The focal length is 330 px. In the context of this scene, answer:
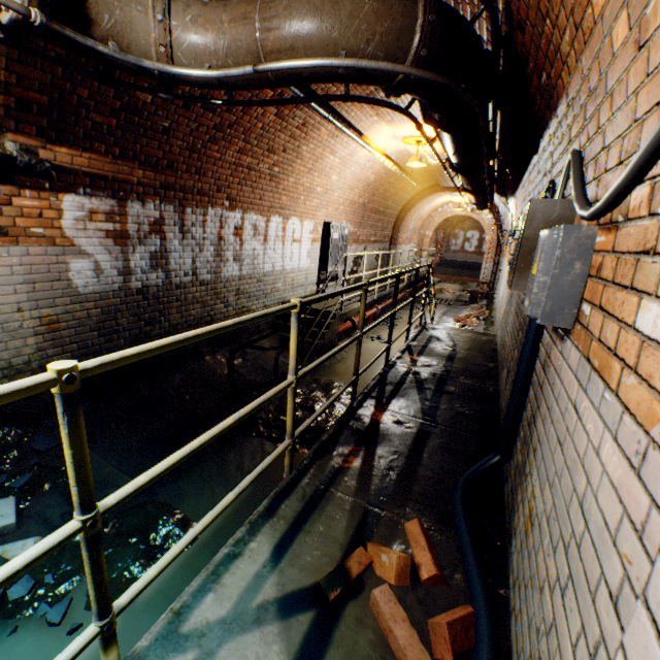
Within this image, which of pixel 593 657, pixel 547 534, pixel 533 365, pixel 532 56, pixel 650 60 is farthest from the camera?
pixel 532 56

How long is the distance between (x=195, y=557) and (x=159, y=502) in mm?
742

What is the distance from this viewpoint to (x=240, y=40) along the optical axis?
6.64ft

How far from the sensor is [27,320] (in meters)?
3.42

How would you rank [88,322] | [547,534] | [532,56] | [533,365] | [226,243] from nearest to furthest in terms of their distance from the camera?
[547,534]
[533,365]
[532,56]
[88,322]
[226,243]

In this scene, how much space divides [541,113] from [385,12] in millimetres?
1373

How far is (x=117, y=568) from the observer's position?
250cm

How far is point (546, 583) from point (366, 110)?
6.87m

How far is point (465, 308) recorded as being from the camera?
1291cm

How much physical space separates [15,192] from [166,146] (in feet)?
5.72

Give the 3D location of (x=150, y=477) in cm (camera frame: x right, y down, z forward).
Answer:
(-67, 55, 123)

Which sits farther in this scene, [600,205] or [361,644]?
[361,644]

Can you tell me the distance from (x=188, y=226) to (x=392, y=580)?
4973 millimetres

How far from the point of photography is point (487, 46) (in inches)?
113

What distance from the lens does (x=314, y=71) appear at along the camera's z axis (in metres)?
2.03

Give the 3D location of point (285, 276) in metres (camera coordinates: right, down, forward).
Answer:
(-1.04, -1.23, 7.66)

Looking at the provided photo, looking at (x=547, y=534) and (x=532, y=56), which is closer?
(x=547, y=534)

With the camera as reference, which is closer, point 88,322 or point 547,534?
point 547,534

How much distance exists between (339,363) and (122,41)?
577 cm

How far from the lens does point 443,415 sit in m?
3.29

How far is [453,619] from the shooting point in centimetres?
139

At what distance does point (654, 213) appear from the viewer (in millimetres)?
814

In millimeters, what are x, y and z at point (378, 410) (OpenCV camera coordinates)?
(486, 803, 3271)
